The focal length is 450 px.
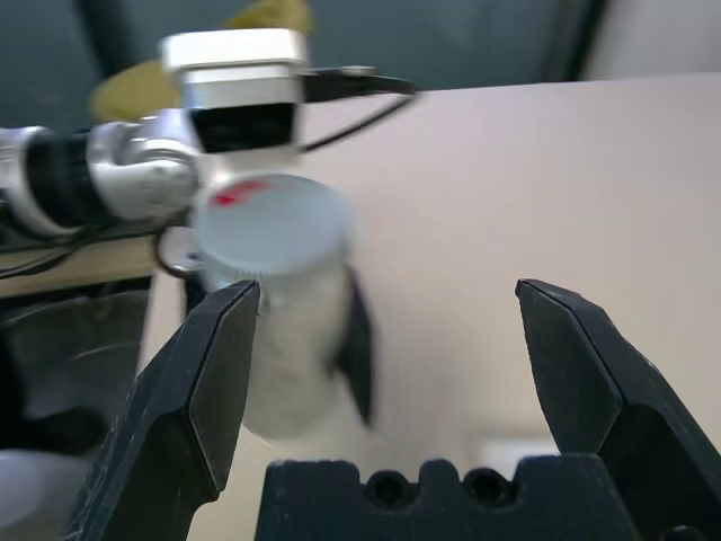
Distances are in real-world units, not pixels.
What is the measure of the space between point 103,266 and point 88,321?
6.48 inches

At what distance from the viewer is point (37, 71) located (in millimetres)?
1150

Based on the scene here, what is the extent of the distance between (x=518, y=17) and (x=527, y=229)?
1.263m

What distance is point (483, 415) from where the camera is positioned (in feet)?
0.980

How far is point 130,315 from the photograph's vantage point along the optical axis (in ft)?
4.197

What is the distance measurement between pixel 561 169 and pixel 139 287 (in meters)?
1.227

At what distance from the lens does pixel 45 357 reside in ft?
3.823

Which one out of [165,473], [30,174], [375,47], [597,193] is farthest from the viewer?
[375,47]

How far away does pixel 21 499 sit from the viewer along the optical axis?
37.6cm

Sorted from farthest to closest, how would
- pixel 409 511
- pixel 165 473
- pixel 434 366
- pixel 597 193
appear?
pixel 597 193, pixel 434 366, pixel 165 473, pixel 409 511

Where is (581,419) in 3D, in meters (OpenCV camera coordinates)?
(0.045, 0.030, 0.087)

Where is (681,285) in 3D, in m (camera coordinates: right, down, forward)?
(0.288, 0.015, 0.390)

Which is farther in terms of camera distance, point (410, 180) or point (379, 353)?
point (410, 180)

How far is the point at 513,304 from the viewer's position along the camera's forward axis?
14.74 inches

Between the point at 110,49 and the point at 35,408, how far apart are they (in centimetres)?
92.2

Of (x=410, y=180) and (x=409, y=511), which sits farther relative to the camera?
(x=410, y=180)

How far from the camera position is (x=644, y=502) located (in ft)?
0.243

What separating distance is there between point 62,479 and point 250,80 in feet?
1.428

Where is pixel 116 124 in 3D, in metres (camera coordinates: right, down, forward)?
(-0.133, -0.081, 0.249)

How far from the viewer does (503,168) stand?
54.4 cm

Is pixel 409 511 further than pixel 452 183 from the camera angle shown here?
No

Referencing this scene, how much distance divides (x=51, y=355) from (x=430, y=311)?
119.8 centimetres

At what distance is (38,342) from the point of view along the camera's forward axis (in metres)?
1.204
